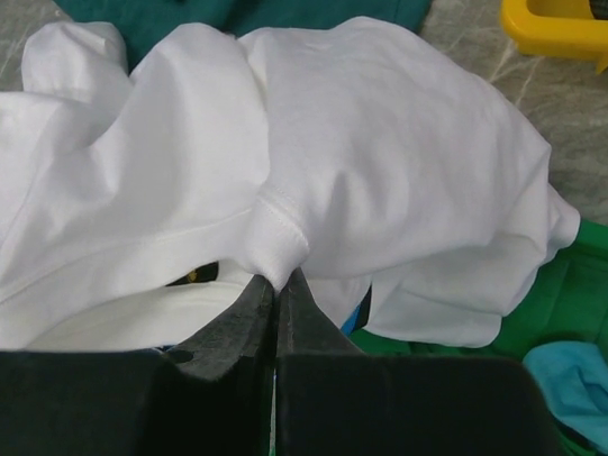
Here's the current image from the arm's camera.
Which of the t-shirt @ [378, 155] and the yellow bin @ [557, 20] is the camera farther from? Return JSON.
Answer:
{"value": "yellow bin"}
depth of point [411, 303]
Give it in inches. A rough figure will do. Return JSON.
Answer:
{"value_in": 9}
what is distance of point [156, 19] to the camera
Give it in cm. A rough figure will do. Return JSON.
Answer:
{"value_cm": 34}
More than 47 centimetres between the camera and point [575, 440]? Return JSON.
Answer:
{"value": false}
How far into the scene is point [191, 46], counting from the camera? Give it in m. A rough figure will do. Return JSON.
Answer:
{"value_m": 0.23}
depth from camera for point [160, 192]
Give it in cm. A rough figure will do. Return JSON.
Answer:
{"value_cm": 21}
